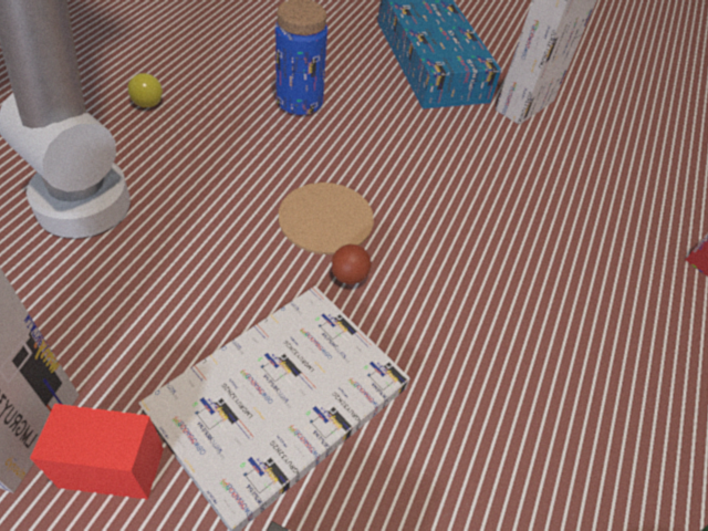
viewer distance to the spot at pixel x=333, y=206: 63.9 cm
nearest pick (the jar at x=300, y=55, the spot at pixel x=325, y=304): the spot at pixel x=325, y=304
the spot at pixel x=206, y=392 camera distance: 47.3 cm
